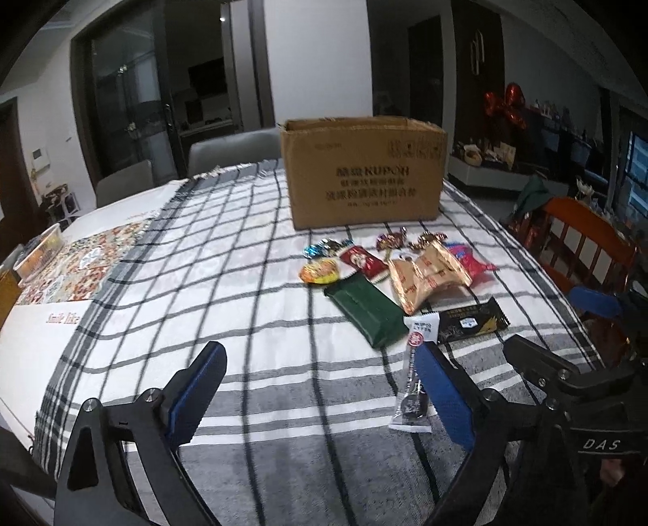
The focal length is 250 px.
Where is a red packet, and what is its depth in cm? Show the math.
Pixel: (354, 256)
Edge pixels: (345, 248), (385, 277)
Apparent size = √((385 − 345)² + (277 − 248)²) = 49 px
Real size ≈ 6.0 cm
Distance = focal length × real size ÷ apparent size = 250 × 6.0 ÷ 49 = 30.6 cm
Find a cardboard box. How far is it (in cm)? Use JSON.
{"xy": [367, 168], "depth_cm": 31.1}
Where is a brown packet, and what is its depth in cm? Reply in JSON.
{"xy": [435, 271], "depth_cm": 23.1}
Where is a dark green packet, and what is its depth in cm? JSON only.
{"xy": [374, 314], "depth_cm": 23.0}
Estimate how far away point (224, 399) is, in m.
0.181
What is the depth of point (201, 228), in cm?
41.6
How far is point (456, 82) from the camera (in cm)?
162.0
